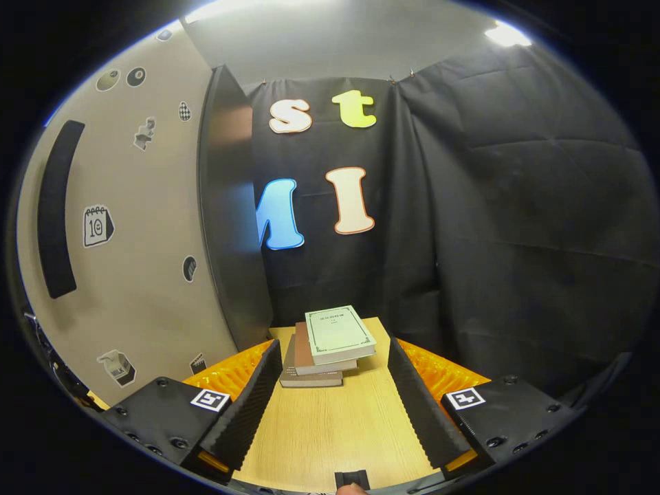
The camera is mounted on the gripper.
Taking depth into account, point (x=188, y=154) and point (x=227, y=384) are 37.7cm apart.
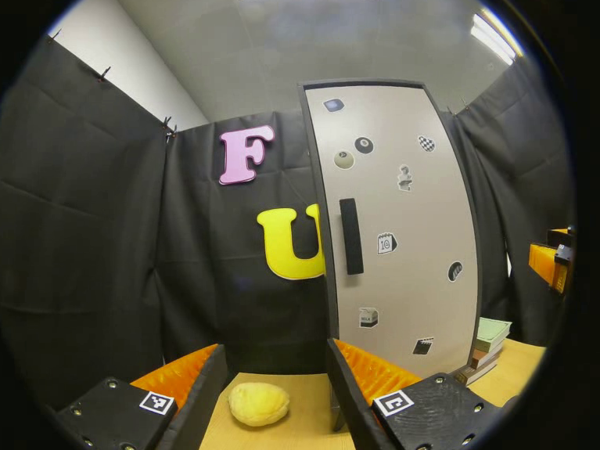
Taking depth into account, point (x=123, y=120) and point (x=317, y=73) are 200.8cm apart.
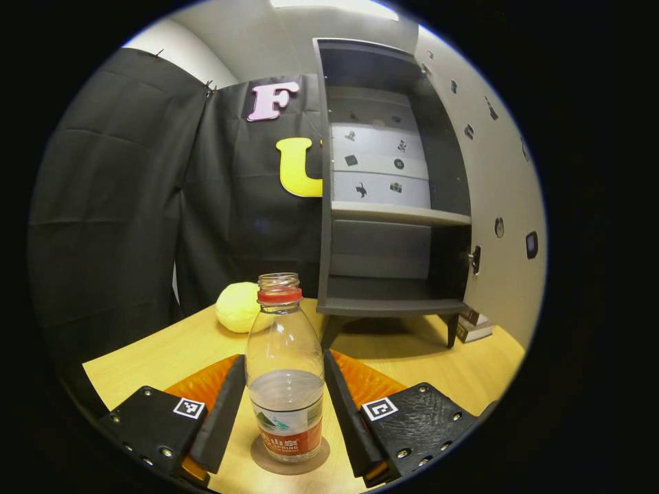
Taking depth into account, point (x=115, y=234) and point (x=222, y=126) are 85.0cm apart.
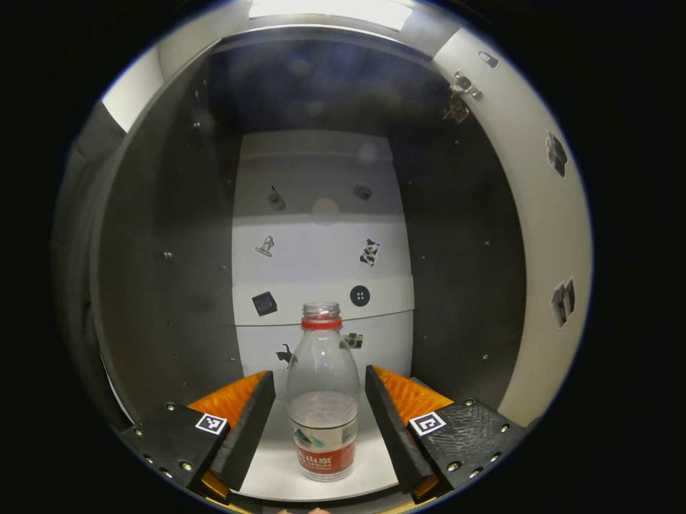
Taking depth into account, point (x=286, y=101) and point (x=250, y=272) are 36.3cm apart.
